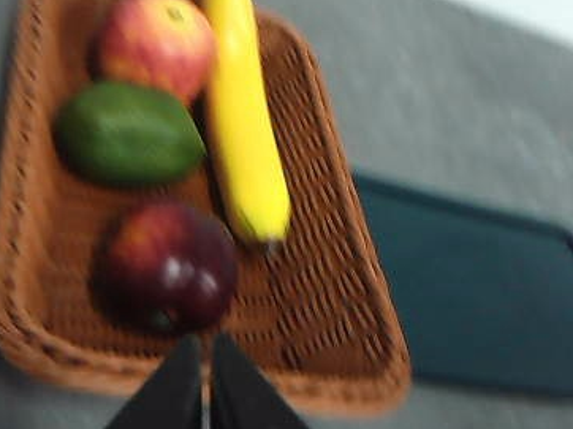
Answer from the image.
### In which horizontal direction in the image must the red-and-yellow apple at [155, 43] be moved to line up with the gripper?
Right

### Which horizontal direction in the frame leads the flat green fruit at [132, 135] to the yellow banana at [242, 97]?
Right

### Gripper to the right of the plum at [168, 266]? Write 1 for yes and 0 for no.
1

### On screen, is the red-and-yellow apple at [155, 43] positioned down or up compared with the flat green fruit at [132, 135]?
Up

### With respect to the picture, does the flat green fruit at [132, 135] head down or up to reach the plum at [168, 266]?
Down

